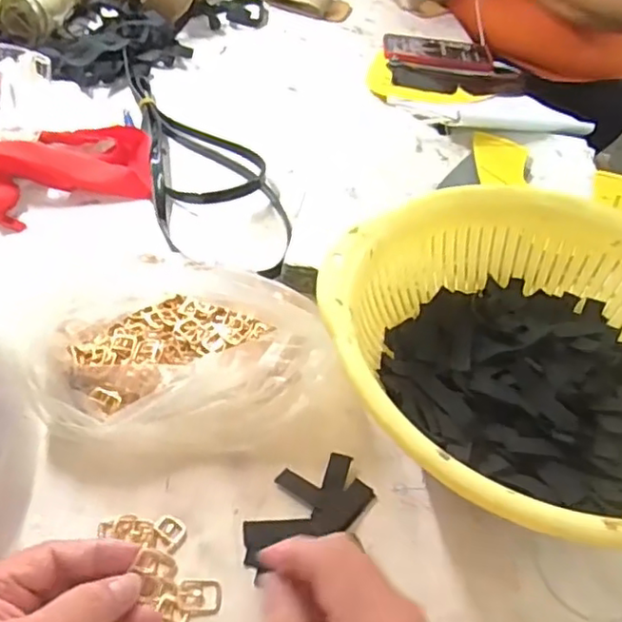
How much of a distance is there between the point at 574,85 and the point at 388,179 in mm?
598

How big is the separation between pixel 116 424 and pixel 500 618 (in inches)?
10.43

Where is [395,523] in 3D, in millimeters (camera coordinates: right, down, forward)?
(55, 138, 409)

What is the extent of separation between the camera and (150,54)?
0.822 m

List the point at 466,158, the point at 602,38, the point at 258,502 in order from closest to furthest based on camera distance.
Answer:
the point at 258,502, the point at 466,158, the point at 602,38

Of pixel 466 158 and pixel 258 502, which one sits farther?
pixel 466 158

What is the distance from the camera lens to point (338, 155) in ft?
2.237

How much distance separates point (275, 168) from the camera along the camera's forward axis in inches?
26.45

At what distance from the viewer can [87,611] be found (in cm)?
28.4

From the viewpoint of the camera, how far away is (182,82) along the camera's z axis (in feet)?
2.615

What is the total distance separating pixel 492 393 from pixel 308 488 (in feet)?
0.467

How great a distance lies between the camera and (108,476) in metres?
0.407

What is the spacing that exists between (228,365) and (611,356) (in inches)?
11.11

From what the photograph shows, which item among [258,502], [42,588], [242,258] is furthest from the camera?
[242,258]

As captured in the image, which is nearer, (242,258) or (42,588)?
(42,588)

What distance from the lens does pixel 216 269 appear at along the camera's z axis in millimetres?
540

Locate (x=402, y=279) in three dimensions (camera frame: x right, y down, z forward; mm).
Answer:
(70, -24, 484)

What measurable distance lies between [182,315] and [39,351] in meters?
0.118

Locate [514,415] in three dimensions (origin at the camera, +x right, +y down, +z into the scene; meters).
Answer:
(0.138, 0.071, 0.429)

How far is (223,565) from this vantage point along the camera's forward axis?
381 mm

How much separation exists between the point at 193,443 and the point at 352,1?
2.744ft

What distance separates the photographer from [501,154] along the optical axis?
2.192 ft

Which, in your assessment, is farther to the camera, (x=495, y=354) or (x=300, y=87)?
(x=300, y=87)
